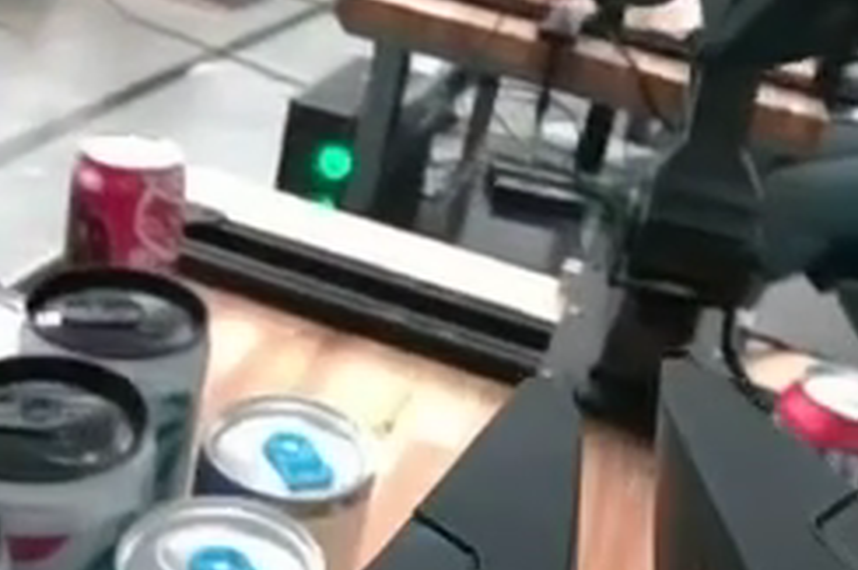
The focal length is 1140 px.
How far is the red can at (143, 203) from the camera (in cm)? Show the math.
Actual span ≈ 6.3 cm
Edge pixels: (72, 198), (183, 206)
Span in the image = sqrt((183 - 72)^2 + (206 - 198)^2) = 111 px
Depth = focal length * actual span / span in the image = 1140 * 6.3 / 111 = 64.7 cm
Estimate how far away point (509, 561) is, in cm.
6.7
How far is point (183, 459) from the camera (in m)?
0.34
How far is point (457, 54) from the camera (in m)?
1.81
